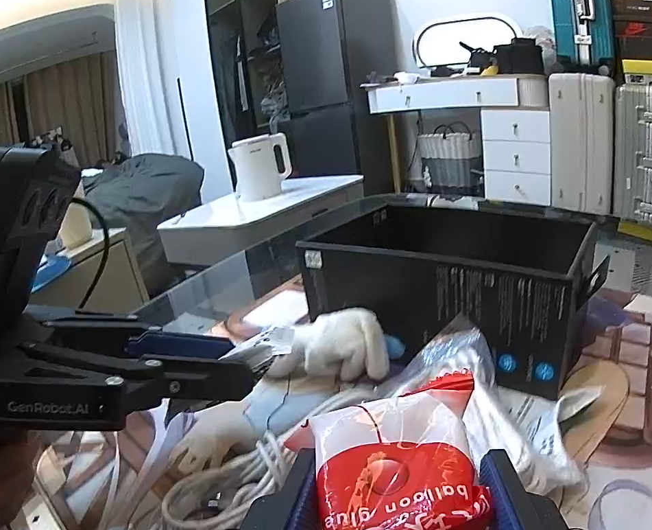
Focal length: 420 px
The surface at [286, 511] is at a depth of 82 millimetres.
Compared with the surface at [356, 331], the surface at [203, 290] is farther from the lens by 243 millimetres.
Of the surface at [424, 99] and the surface at [317, 435], the more distant from the viewpoint is the surface at [424, 99].
The surface at [384, 272] and the surface at [254, 320] sit about 159 millimetres from each other.
The distance from the camera to the surface at [384, 272] comes out to 241 millimetres.
